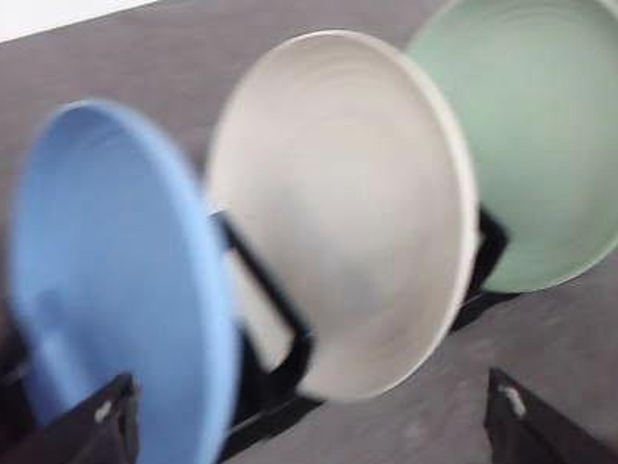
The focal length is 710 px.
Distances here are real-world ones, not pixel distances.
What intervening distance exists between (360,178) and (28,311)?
202mm

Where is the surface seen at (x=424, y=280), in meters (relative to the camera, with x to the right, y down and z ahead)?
(0.061, 0.026, 0.376)

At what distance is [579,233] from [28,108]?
432 millimetres

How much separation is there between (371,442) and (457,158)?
18.6cm

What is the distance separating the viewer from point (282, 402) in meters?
0.409

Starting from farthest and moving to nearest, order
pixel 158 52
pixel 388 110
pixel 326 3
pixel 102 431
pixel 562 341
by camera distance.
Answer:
pixel 326 3
pixel 158 52
pixel 562 341
pixel 388 110
pixel 102 431

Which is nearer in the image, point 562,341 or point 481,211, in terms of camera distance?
point 481,211

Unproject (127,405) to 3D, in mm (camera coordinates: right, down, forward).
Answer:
(-30, 28, 117)

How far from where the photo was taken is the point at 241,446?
1.339ft

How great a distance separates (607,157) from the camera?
1.409ft

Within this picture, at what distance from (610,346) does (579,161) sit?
133 millimetres

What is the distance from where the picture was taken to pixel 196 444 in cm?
29.2

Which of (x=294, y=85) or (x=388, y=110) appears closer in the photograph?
(x=388, y=110)

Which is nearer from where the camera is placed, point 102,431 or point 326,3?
point 102,431

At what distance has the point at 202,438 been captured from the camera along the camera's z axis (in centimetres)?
28.7

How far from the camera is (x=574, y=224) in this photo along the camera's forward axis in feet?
1.452

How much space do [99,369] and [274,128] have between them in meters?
0.177

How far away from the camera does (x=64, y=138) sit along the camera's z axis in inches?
14.36

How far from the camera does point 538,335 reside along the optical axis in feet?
1.590

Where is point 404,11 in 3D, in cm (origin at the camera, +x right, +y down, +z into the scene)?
(9.9, -22.8, 73.2)

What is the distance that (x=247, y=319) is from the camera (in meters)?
0.448

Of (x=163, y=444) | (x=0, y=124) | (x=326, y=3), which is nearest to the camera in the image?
(x=163, y=444)

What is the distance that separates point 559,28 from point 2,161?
0.407 metres
